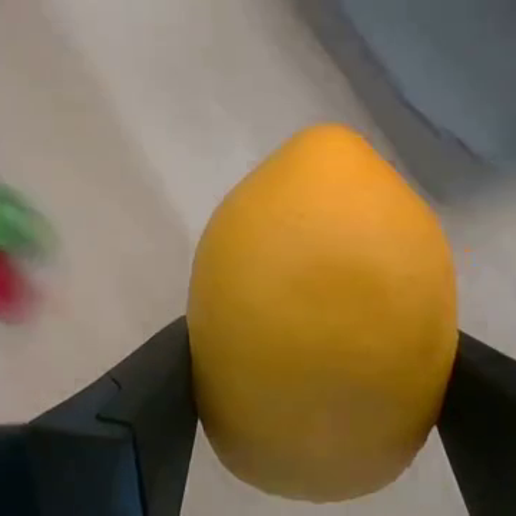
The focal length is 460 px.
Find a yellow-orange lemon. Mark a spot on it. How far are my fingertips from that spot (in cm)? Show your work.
Where the fingertips would meet: pixel (328, 339), depth ≈ 10.9 cm
Yellow-orange lemon: pixel (321, 310), depth ≈ 7.2 cm
Forward = object depth - fingertip depth = 7.2 - 10.9 = -3.7 cm
Right of the fingertips ≈ -0.5 cm
Down from the fingertips ≈ -1.1 cm
Distance = √(forward² + right² + down²) = √((-3.7)² + (-0.5)² + (-1.1)²) = 3.9 cm
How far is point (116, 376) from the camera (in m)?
0.074
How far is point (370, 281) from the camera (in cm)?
7.2
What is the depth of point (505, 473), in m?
0.074
